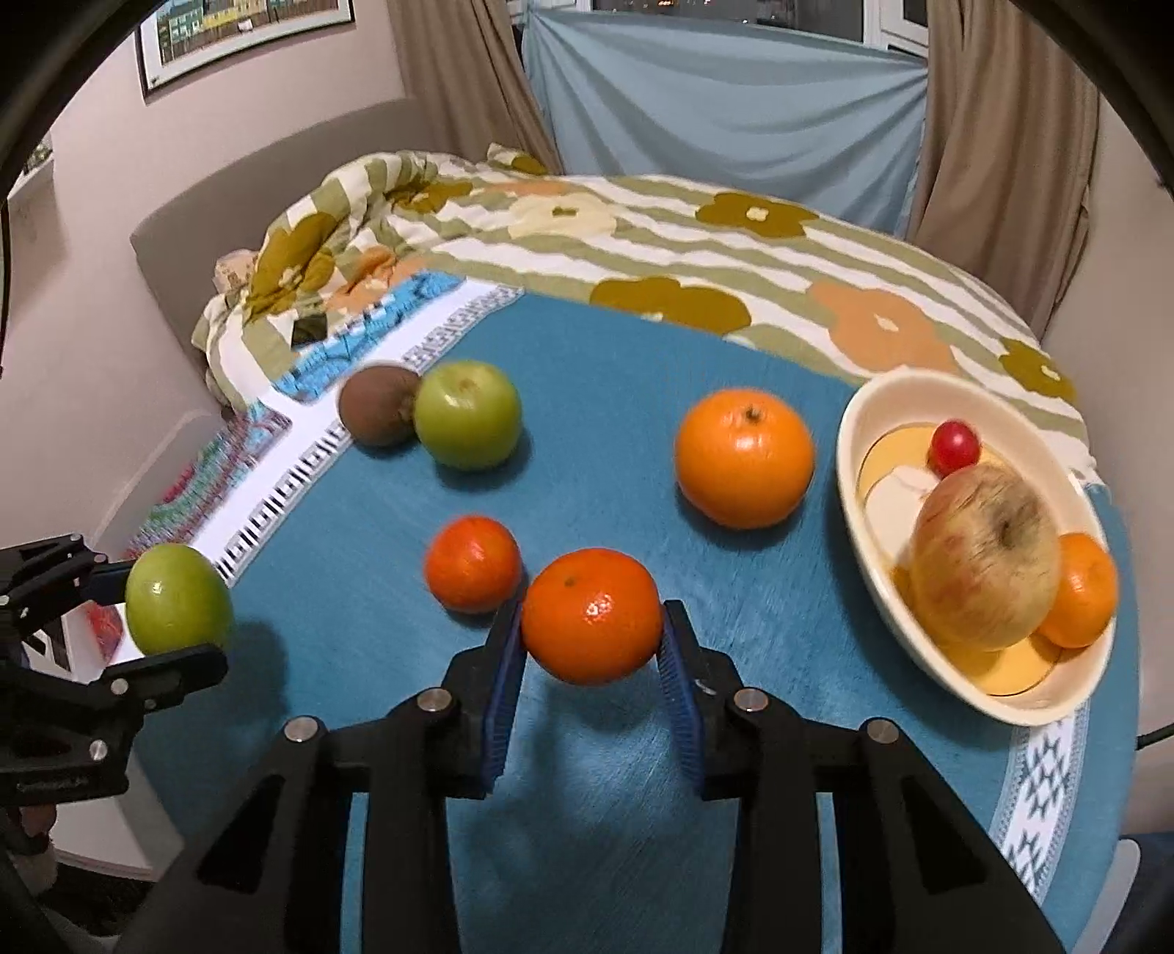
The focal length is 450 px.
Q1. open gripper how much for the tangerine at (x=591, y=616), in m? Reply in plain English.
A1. The real width of the tangerine at (x=591, y=616) is roughly 0.034 m.

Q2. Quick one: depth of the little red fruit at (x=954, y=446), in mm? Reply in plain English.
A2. The estimated depth of the little red fruit at (x=954, y=446) from the camera is 177 mm.

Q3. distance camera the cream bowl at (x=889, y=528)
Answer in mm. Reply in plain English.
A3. In camera coordinates, the cream bowl at (x=889, y=528) has a depth of 176 mm.

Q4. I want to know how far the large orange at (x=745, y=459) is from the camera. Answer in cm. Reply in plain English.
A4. The large orange at (x=745, y=459) is at a depth of 16.0 cm.

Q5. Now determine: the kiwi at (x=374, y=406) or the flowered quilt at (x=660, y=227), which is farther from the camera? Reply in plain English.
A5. Between the flowered quilt at (x=660, y=227) and the kiwi at (x=374, y=406), the one that lies farther from the camera is the flowered quilt.

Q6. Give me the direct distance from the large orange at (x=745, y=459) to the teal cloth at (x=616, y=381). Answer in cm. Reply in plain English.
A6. The large orange at (x=745, y=459) and the teal cloth at (x=616, y=381) sit about 11.6 cm from each other.

